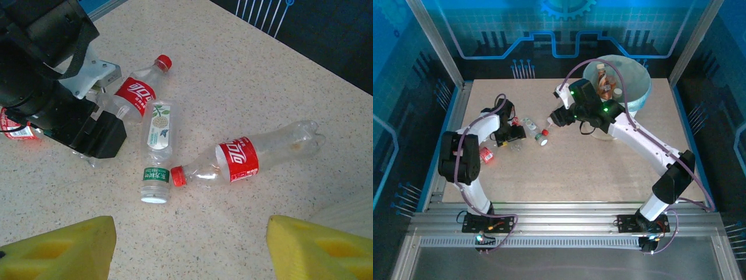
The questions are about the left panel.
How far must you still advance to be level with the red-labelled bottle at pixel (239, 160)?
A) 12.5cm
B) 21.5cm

B

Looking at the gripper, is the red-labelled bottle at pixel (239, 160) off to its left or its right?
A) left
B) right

B

